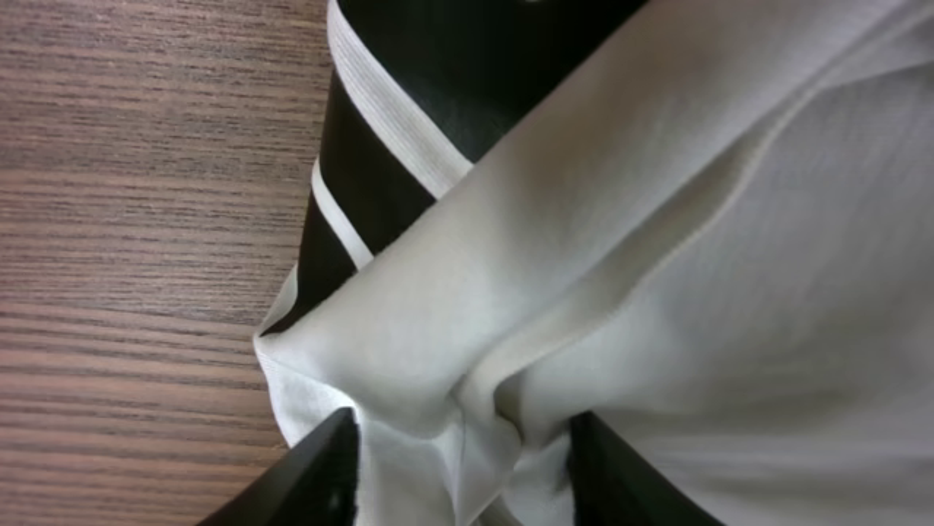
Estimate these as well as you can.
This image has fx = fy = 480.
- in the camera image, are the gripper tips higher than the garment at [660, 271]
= no
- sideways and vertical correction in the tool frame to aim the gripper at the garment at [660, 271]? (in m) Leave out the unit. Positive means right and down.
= 0.040, -0.029
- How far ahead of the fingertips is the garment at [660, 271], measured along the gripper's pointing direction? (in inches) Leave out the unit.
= 0.6
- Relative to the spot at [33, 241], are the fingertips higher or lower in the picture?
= lower
